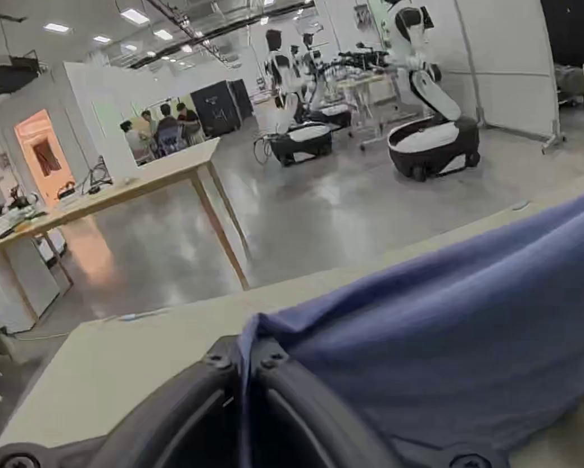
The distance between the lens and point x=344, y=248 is 75.3in.
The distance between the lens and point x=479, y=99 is 108.7in.
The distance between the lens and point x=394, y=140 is 98.0in.
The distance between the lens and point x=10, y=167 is 208.5in.
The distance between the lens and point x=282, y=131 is 141.0in.
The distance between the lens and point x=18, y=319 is 68.9in.
